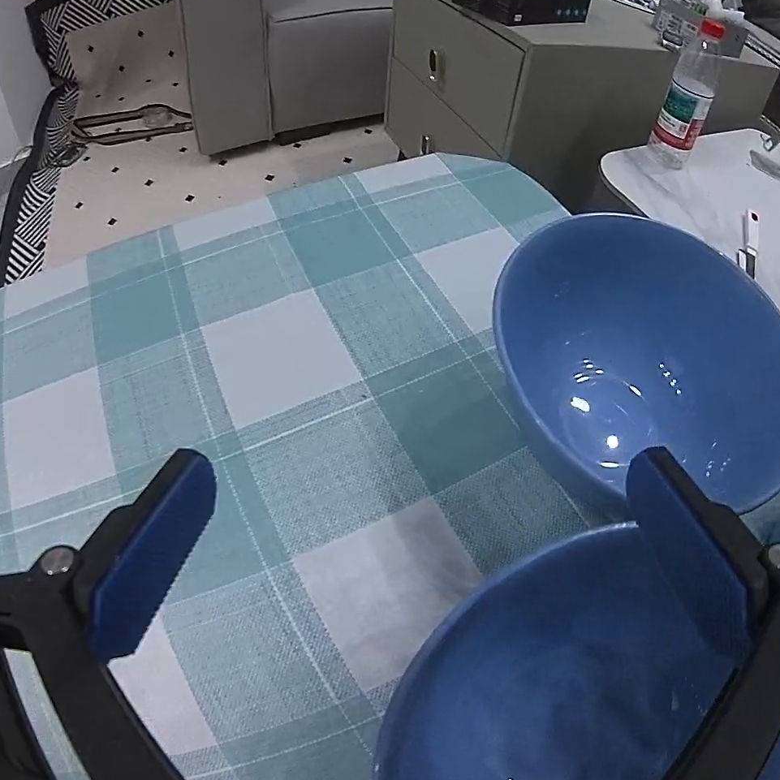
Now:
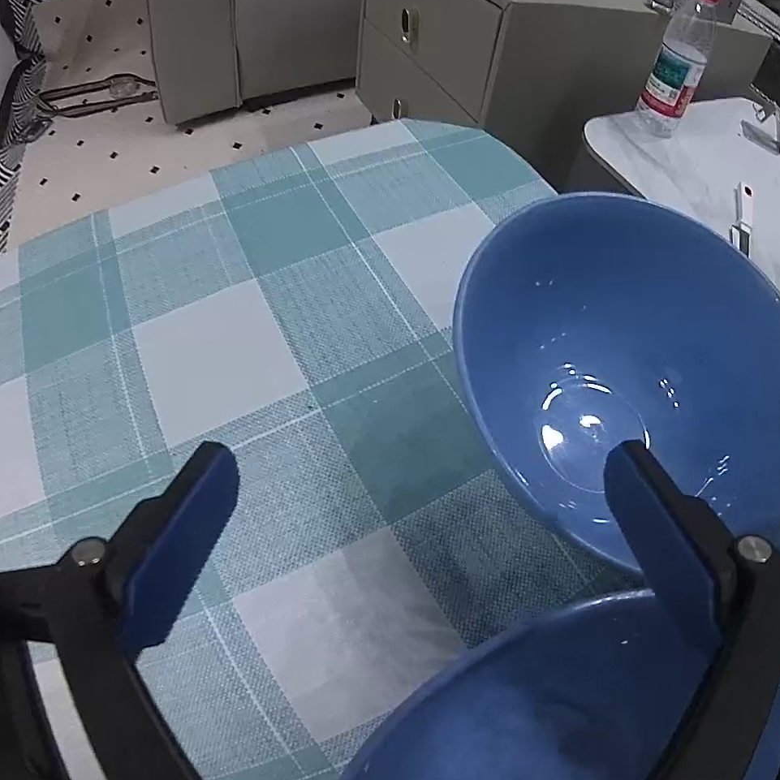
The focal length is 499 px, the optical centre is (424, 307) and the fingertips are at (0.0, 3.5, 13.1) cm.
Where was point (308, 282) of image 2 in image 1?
[359, 291]
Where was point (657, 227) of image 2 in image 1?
[665, 245]
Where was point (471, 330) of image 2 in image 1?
[508, 328]
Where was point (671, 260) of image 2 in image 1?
[674, 270]
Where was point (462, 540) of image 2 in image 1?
[496, 508]
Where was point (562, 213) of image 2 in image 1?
[580, 229]
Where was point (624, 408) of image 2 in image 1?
[636, 398]
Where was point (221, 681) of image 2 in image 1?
[277, 635]
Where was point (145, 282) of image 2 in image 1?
[212, 289]
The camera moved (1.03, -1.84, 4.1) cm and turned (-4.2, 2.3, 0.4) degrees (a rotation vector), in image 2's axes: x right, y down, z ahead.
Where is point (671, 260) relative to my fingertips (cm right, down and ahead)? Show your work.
In image 1: (674, 270)
Lens distortion: large, but it has little effect on this depth
Corrected for the turn = (674, 270) rotated by (4.2, -2.3, -0.4) degrees = (651, 232)
Disparity in y = 232 - 260 = -28 px
Pixels from centre = 232 - 307 = -75 px
Depth = (focal length * move down - pixels from centre * move ahead) / disparity = (499 * (-1.84) - (-75) * 4.1) / (-28) = (-918.16 - (-307.5)) / (-28) = -610.66 / (-28) = 21.8 cm
Right of the camera: about 11.9 cm
Down from the camera: about -2.2 cm
From the fingertips = (right, down, depth) - fingertips = (11.9, -2.2, 21.8) - (0.0, 3.5, 13.1) = (11.9, -5.7, 8.7) cm
Would the fingertips close on that exact spot? no
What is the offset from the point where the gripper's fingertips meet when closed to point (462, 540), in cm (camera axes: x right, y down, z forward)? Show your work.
In image 1: (496, 508)
Lens distortion: large, but it has little effect on this depth
Corrected for the turn = (496, 508) rotated by (4.2, -2.3, -0.4) degrees = (475, 465)
Disparity in y = 465 - 540 = -75 px
Pixels from centre = 465 - 307 = 158 px
Depth = (focal length * move down - pixels from centre * move ahead) / disparity = (499 * (-1.84) - 158 * 4.1) / (-75) = (-918.16 - 647.8) / (-75) = -1565.96 / (-75) = 20.9 cm
Right of the camera: about 1.7 cm
Down from the camera: about 10.6 cm
From the fingertips = (right, down, depth) - fingertips = (1.7, 10.6, 20.9) - (0.0, 3.5, 13.1) = (1.7, 7.1, 7.8) cm
Would the fingertips close on that exact spot? no
